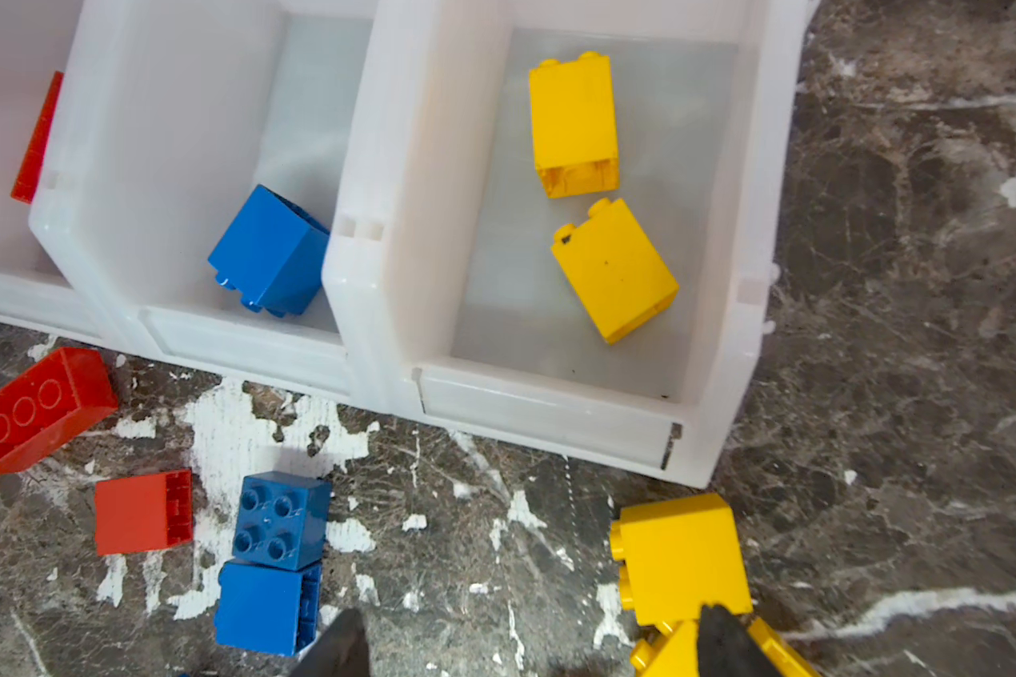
- A tray lid slides in from the camera's right side. Which is hidden first: the square blue lego at pixel <270, 254> or the yellow lego at pixel <616, 271>? Return JSON.
- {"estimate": "the yellow lego"}
- If the yellow lego at pixel <616, 271> had been mistakenly moved to exactly where the square blue lego at pixel <270, 254> is, which way would it need to go back in the image, right or left? Return JSON.
- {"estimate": "right"}
